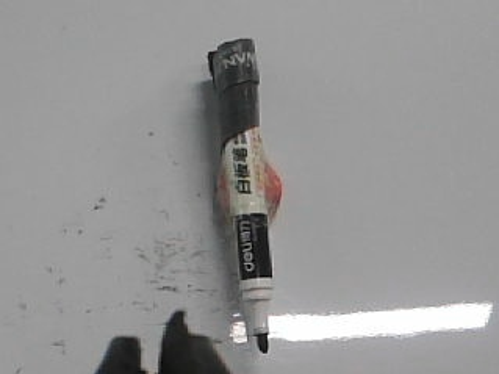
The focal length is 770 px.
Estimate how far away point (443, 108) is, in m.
0.359
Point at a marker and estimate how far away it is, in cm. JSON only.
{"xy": [247, 179], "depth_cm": 32.7}
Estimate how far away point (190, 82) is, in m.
0.366
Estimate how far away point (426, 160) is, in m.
0.355
